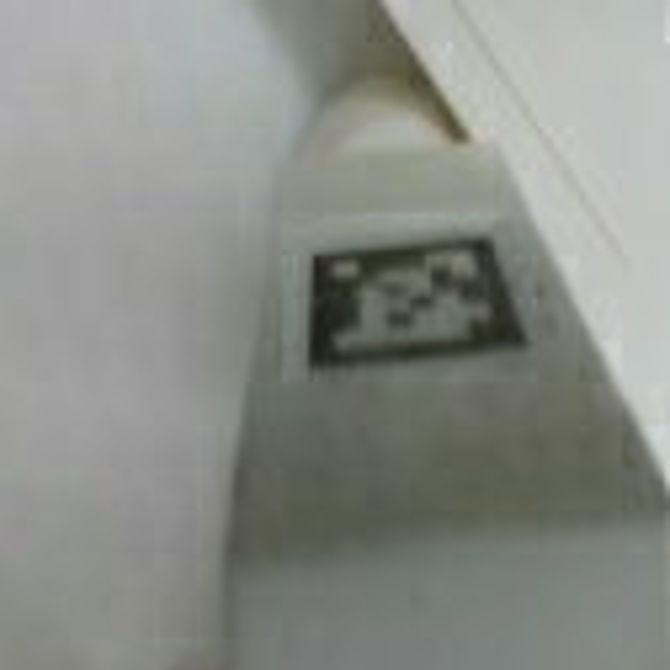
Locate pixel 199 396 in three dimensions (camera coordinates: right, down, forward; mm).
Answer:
(-24, 6, 149)

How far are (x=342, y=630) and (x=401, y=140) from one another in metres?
0.068

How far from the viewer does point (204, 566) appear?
0.507 ft

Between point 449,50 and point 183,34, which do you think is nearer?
point 449,50

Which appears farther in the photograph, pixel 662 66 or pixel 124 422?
pixel 124 422

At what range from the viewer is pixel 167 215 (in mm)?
144

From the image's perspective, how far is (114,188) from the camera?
0.143m

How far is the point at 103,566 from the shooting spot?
0.154 m

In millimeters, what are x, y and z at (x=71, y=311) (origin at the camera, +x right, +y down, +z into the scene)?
(-45, -2, 146)

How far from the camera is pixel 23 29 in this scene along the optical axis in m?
0.138

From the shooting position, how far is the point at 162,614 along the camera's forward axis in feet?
0.512

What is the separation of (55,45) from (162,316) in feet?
0.099

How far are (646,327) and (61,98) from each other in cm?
9.5

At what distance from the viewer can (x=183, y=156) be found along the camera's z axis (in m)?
0.142

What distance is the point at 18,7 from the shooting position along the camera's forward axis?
137 mm

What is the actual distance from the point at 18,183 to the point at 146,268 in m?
0.022

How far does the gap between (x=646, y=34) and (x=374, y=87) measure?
4.2 centimetres

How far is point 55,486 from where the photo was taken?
151mm

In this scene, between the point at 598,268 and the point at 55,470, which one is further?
the point at 55,470

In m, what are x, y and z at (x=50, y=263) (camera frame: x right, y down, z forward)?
(-0.048, -0.007, 0.144)
